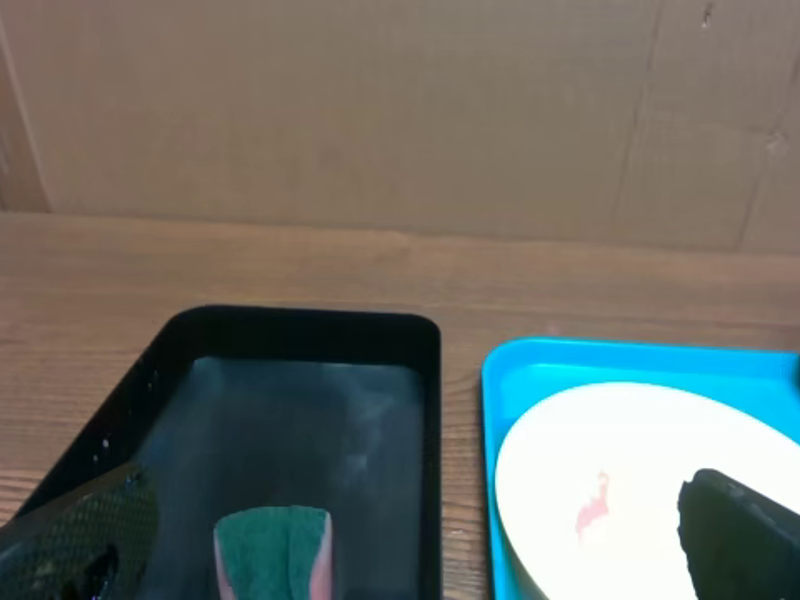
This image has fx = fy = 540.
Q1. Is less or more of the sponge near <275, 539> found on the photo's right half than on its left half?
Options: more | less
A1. less

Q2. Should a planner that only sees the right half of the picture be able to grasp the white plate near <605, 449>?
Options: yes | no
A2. yes

